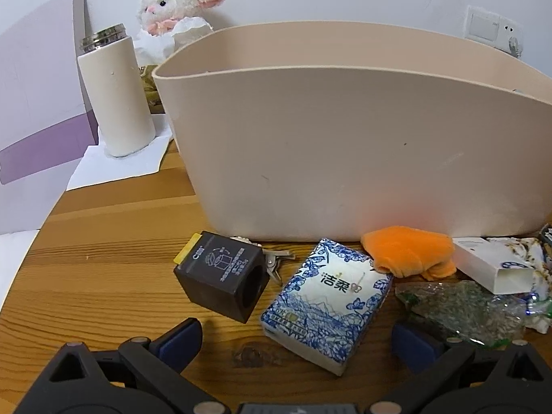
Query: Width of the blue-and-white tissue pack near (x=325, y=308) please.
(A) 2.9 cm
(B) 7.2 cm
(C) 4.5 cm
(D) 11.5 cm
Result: C
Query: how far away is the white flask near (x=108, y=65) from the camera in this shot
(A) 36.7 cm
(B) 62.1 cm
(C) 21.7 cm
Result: C
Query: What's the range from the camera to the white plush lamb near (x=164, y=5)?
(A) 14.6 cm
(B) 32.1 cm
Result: B
